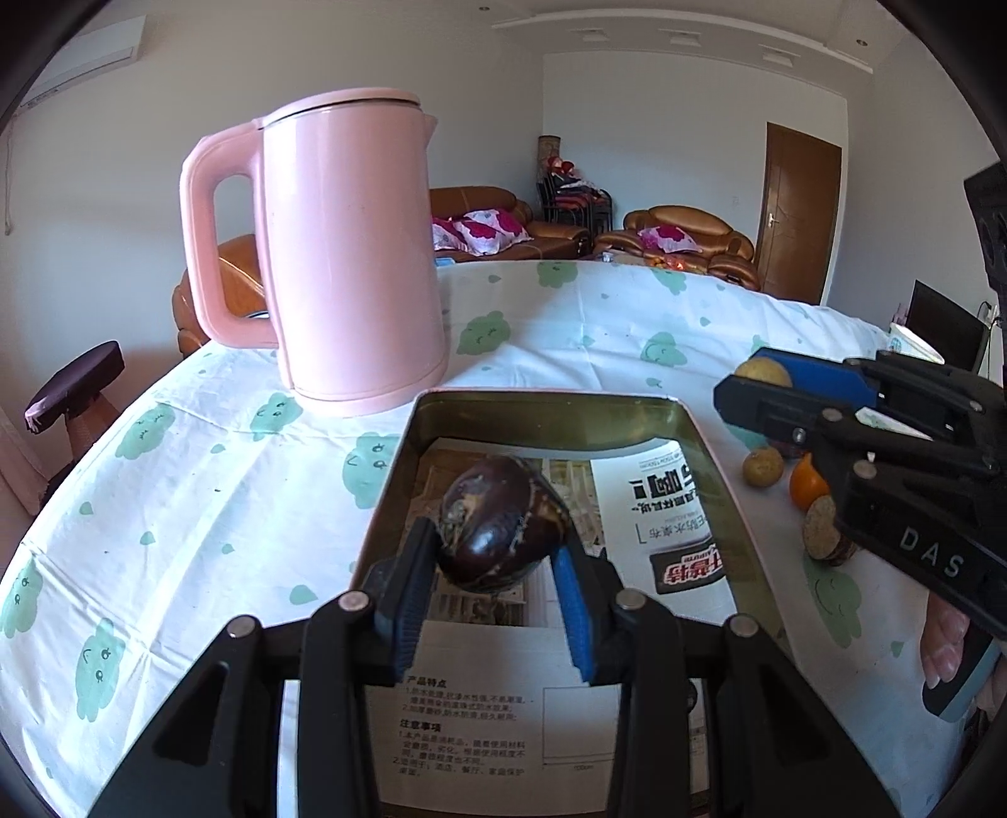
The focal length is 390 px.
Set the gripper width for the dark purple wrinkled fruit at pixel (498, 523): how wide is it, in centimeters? 3.9 cm
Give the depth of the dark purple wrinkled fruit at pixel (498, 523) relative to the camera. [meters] 0.099 m
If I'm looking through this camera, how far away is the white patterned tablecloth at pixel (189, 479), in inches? 8.0 in
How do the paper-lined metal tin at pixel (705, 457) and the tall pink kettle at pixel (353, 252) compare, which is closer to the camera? the paper-lined metal tin
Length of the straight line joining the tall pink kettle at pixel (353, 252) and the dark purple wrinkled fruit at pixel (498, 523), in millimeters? 202 mm
